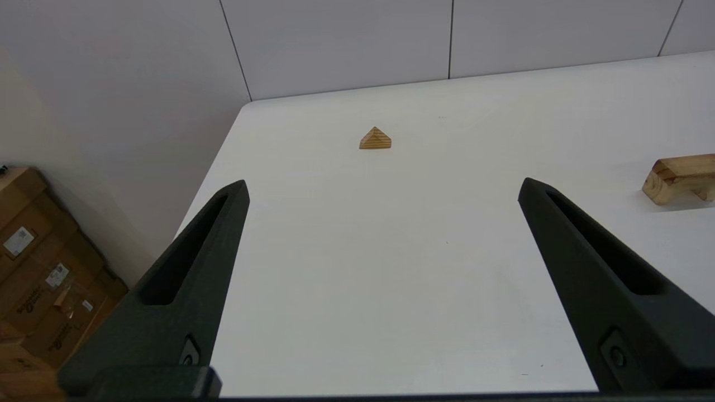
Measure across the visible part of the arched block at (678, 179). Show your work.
Actual size ≈ 4.2 cm
Opposite edges: (677, 156), (680, 195)
Size in the image = √((680 - 677)² + (195 - 156)²) = 39 px
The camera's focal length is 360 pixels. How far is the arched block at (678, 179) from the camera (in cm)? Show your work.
Depth = focal length · actual size / size in the image = 360 · 4.2 / 39 = 38.8 cm
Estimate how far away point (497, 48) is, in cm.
67.2
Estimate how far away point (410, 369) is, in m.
0.293
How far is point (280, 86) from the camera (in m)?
0.718
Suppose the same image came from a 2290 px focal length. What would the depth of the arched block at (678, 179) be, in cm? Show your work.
Depth = focal length · actual size / size in the image = 2290 · 4.2 / 39 = 246.6 cm
